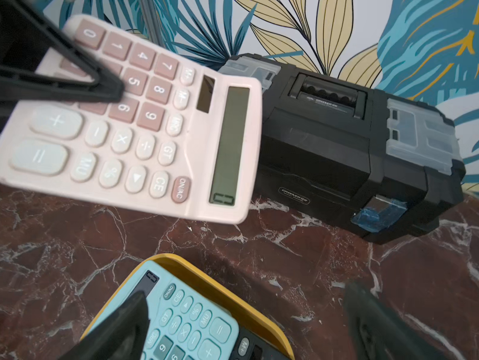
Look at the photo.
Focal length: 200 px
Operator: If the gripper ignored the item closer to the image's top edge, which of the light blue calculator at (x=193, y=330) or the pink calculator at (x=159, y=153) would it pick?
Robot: the light blue calculator
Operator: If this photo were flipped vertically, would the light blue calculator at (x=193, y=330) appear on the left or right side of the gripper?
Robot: left
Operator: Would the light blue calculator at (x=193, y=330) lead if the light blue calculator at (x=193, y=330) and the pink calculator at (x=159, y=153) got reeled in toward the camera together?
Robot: no
